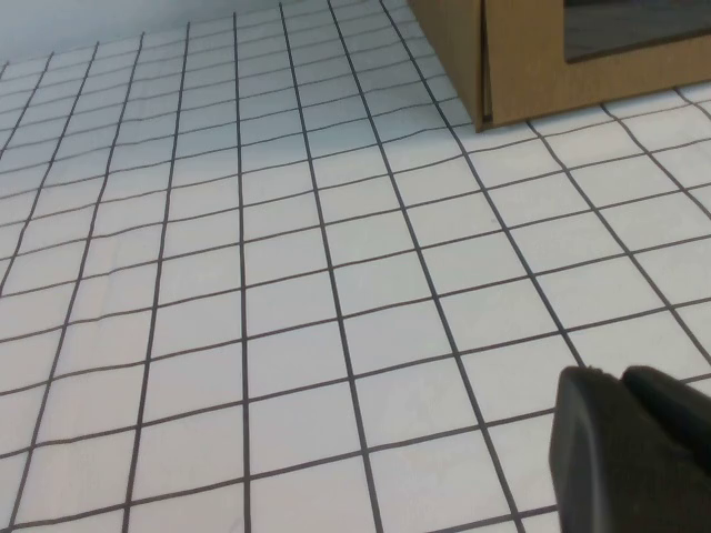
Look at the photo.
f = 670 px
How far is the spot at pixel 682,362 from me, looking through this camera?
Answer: 0.278 m
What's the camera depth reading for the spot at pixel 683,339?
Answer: 0.287 m
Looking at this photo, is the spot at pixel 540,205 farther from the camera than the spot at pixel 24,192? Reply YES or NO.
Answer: NO
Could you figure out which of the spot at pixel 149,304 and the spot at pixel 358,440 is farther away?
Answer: The spot at pixel 149,304
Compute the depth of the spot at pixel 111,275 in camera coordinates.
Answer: 0.386 m
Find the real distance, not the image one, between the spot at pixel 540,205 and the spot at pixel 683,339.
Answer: 0.111 m
